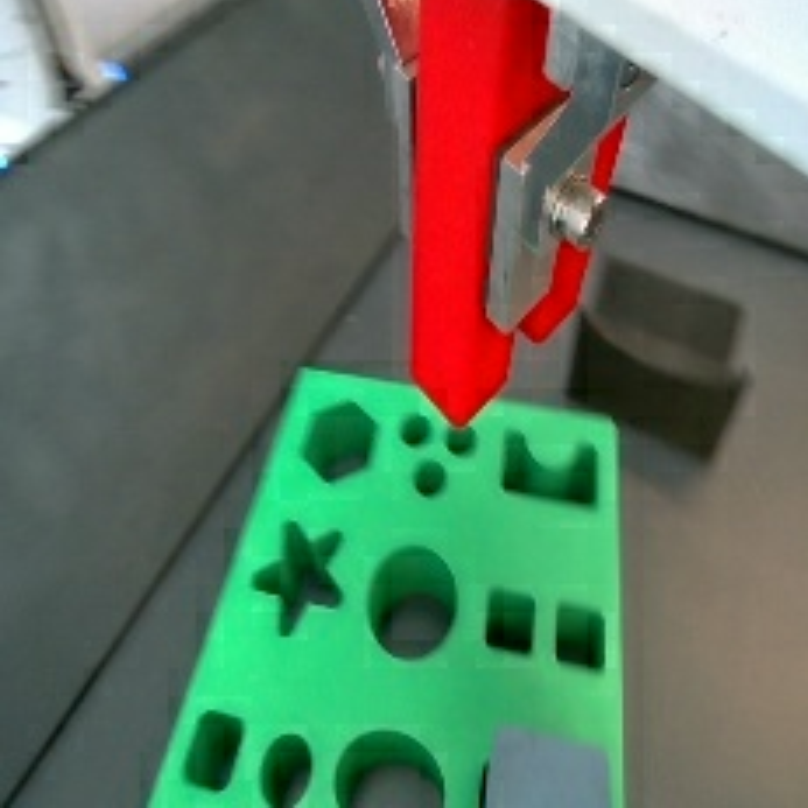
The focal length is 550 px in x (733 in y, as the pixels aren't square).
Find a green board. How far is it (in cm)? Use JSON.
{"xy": [372, 515], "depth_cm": 34.8}
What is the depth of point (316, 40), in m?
0.53
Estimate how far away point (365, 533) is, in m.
0.34
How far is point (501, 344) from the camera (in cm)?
16.7
